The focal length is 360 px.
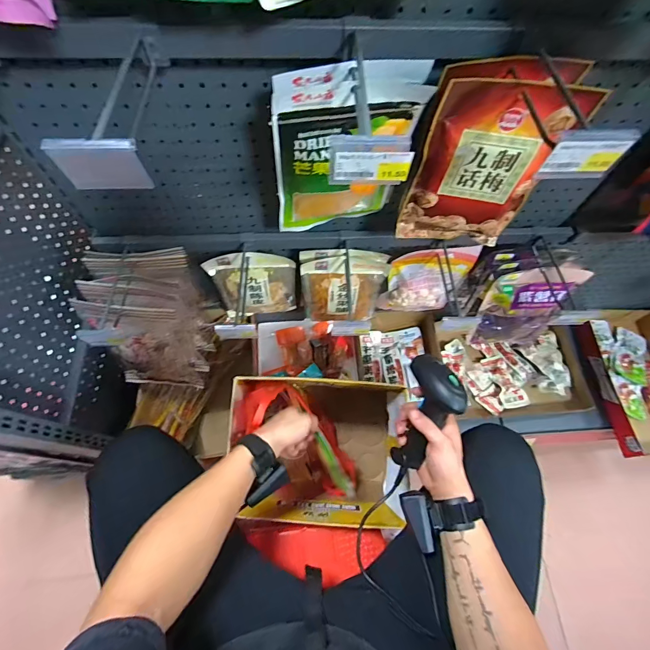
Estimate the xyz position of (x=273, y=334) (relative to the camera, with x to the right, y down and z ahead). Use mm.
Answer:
(-152, 29, 1055)

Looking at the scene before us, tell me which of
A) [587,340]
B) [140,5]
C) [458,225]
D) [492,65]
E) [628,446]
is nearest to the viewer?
[140,5]

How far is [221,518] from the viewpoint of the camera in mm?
427

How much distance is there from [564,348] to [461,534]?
32.90 inches

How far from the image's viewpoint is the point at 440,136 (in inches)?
16.70

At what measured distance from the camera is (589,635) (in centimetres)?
144.9

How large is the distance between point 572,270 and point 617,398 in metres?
0.54

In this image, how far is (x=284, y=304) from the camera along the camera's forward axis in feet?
2.72

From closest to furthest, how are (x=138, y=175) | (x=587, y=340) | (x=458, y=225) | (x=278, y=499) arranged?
(x=138, y=175)
(x=458, y=225)
(x=278, y=499)
(x=587, y=340)

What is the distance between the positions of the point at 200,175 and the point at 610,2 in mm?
545

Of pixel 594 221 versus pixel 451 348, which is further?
pixel 451 348

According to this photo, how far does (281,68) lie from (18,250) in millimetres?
522

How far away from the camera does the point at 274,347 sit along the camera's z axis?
3.457 feet

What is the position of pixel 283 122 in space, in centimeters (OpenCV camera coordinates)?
(-4.5, -22.0, 38.9)

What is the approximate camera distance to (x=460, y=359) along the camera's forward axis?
101.9 cm

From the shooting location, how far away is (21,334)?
0.58m

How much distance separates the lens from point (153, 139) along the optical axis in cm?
49.3

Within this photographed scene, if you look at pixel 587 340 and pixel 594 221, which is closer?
pixel 594 221

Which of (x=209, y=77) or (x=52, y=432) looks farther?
(x=52, y=432)

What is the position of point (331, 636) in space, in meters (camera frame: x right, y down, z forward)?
(0.008, 0.364, 0.418)

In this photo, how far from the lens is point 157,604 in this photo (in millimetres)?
342

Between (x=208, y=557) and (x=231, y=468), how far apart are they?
96 mm

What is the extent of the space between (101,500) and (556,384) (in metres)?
1.08
